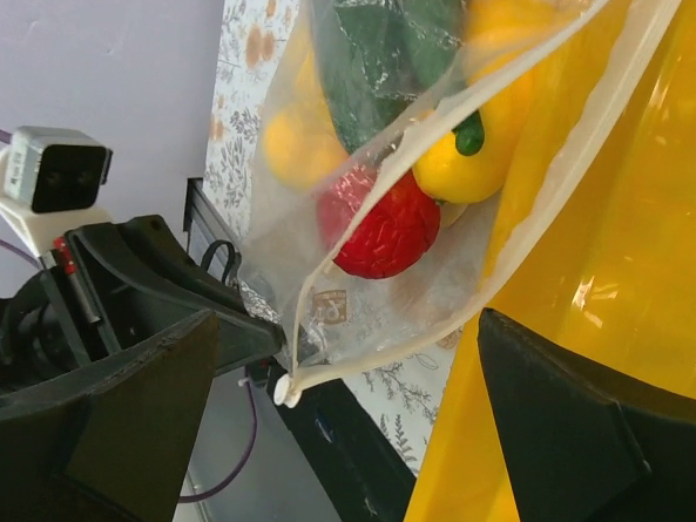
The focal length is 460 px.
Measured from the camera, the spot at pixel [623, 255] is 8.0 inches away.
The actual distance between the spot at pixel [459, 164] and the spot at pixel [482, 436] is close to 5.5 inches.
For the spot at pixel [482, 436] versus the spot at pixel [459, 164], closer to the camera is the spot at pixel [459, 164].
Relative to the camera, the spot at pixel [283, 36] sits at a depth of 18.3 inches.
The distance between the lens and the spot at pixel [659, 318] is 7.6 inches.
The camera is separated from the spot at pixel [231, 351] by 9.2 inches.
